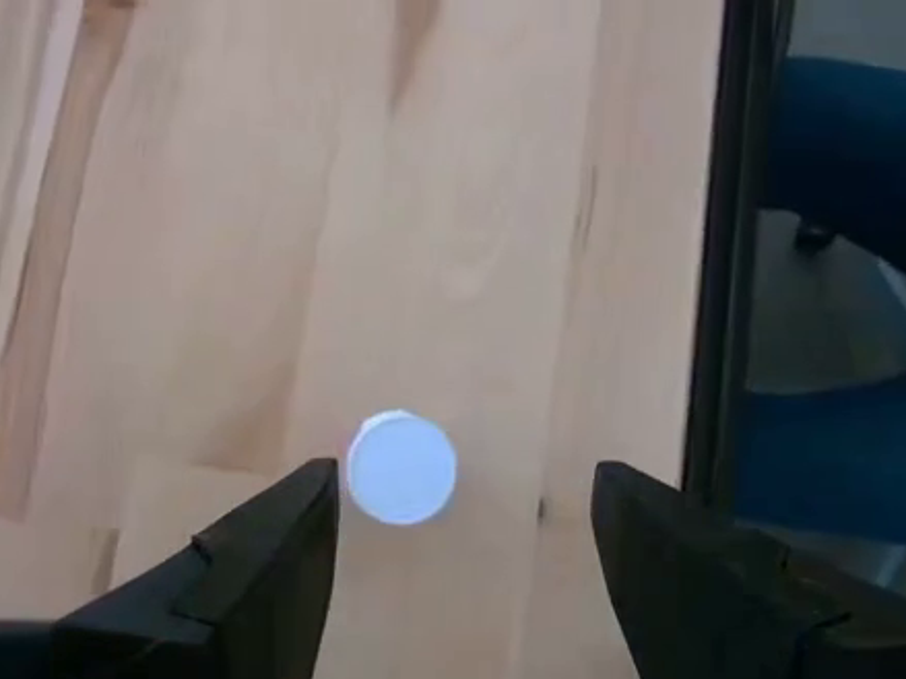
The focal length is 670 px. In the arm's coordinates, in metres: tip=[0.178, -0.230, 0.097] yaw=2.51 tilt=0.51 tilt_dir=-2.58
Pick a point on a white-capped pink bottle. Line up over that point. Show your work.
White-capped pink bottle: pixel (403, 465)
Going straight down, the gripper lands at: (421, 483)
Error right in the picture ≈ -0.004 m
Error up in the picture ≈ 0.003 m
Picture right, in the arm's axes = (cos(yaw), sin(yaw)) = (cos(2.51), sin(2.51)) = (-0.807, 0.590)
Picture up, in the arm's axes = (-sin(yaw), cos(yaw)) = (-0.590, -0.807)
Move = error right · picture right + error up · picture up = -0.004 · (-0.807, 0.590) + 0.003 · (-0.590, -0.807) = (0.001, -0.005) m
Target = tip + move = (0.178, -0.230) + (0.001, -0.005) = (0.179, -0.235) m
Length of the move = √(0.001² + (-0.005)²) = 0.005 m
Already lined up (within 0.02 m)? 0.005 < 0.02, so yes
